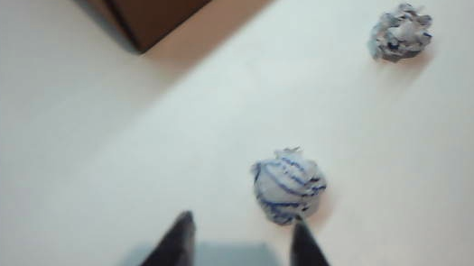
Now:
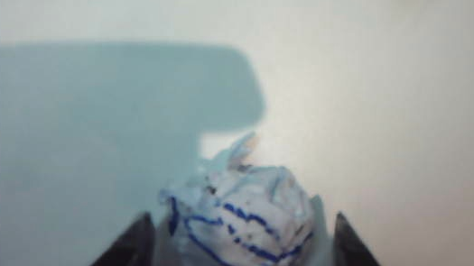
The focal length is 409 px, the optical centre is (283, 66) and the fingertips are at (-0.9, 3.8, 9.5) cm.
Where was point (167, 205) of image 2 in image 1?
[254, 171]
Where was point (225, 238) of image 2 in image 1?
[281, 171]
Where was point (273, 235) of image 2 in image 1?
[302, 172]
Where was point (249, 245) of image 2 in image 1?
[291, 176]
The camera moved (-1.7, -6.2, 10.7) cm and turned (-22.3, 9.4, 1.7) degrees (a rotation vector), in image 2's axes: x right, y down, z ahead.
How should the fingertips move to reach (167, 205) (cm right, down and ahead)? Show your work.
In image 1: (254, 171)
Lens distortion: small
Corrected for the turn = (254, 171) rotated by (22.3, -9.4, -1.7) degrees = (187, 11)
Disparity in y = 11 − 205 = -194 px
Pixels from centre = 11 − 66 = -55 px
Depth = (focal length × move down − pixels from centre × move ahead) ÷ disparity = (409 × (-6.2) − (-55) × 10.7) ÷ (-194) = (-2535.8 − (-588.5)) ÷ (-194) = -1947.3 ÷ (-194) = 10.0 cm
Right of the camera = (x − centre x) × depth ÷ focal length = (167 − 283) × 10.0 ÷ 409 = -2.8 cm
Down from the camera = (y − centre y) × depth ÷ focal length = (205 − 66) × 10.0 ÷ 409 = 3.4 cm
From the fingertips = (right, down, depth) − fingertips = (-2.8, 3.4, 10.0) − (-0.9, 3.8, 9.5) = (-1.9, -0.4, 0.5) cm
Would the fingertips close on that exact spot? maybe
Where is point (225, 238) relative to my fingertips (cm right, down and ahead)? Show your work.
In image 1: (281, 171)
Lens distortion: small
Corrected for the turn = (281, 171) rotated by (22.3, -9.4, -1.7) degrees = (214, 10)
Disparity in y = 10 − 238 = -228 px
Pixels from centre = 10 − 66 = -56 px
Depth = (focal length × move down − pixels from centre × move ahead) ÷ disparity = (409 × (-6.2) − (-56) × 10.7) ÷ (-228) = (-2535.8 − (-599.2)) ÷ (-228) = -1936.6 ÷ (-228) = 8.5 cm
Right of the camera = (x − centre x) × depth ÷ focal length = (225 − 283) × 8.5 ÷ 409 = -1.2 cm
Down from the camera = (y − centre y) × depth ÷ focal length = (238 − 66) × 8.5 ÷ 409 = 3.6 cm
From the fingertips = (right, down, depth) − fingertips = (-1.2, 3.6, 8.5) − (-0.9, 3.8, 9.5) = (-0.3, -0.2, -1.0) cm
Would the fingertips close on that exact spot? yes
